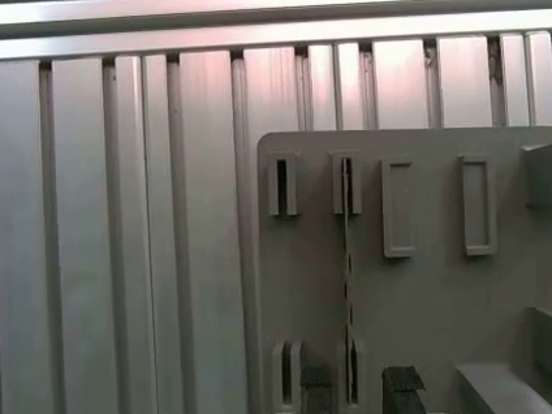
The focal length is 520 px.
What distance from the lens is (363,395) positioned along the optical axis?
28.4 cm

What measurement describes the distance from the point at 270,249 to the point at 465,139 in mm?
133

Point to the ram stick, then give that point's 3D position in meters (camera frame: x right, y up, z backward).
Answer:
(345,246), at (0.041, -0.023, -0.302)

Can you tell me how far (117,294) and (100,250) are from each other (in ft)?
0.095

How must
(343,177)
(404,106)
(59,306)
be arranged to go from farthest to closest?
(59,306)
(404,106)
(343,177)

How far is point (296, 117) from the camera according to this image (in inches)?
12.39

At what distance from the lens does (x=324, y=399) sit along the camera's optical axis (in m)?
0.129

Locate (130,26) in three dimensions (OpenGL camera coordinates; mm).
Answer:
(-90, 113, -328)

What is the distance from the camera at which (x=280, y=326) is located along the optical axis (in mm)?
309

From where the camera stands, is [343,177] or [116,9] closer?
[343,177]

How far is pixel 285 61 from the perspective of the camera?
1.035 feet

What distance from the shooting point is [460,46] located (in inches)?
12.01

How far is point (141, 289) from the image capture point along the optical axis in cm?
32.4

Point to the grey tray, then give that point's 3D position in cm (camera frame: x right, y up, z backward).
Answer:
(497,300), at (13.1, -5.5, -29.6)

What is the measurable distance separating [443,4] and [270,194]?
0.524 feet

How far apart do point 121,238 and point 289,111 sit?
0.129 m

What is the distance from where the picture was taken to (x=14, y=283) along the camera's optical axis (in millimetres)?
332

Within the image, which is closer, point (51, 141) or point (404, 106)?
point (404, 106)

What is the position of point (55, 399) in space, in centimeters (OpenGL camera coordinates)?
(-13.3, -11.7, -32.9)
